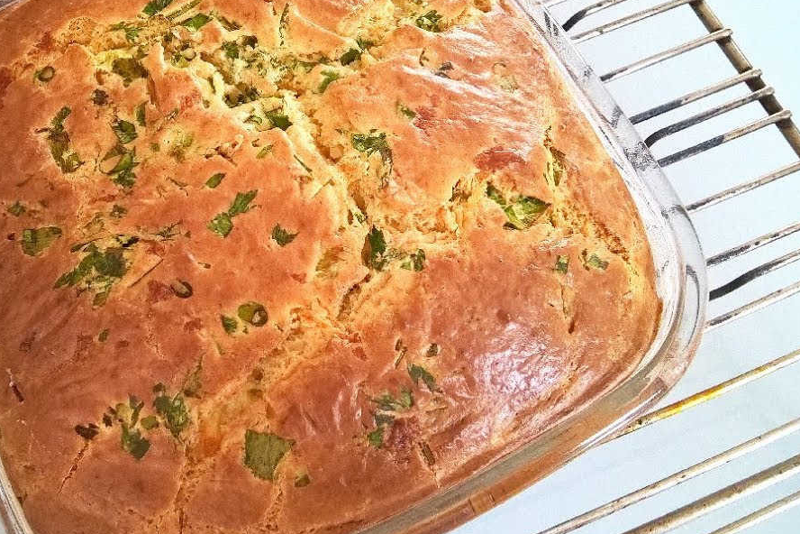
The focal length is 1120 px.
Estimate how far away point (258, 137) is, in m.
0.31
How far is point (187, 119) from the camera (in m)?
0.32
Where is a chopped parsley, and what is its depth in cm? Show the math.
Pixel: (98, 269)
Endpoints: (53, 287), (135, 239)
Apparent span = √((135 - 53)² + (287 - 239)²) = 95 px
Actual span ≈ 2.6 cm
Depth = focal length × actual span / apparent span = 1120 × 2.6 / 95 = 30.7 cm
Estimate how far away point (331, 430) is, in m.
0.29
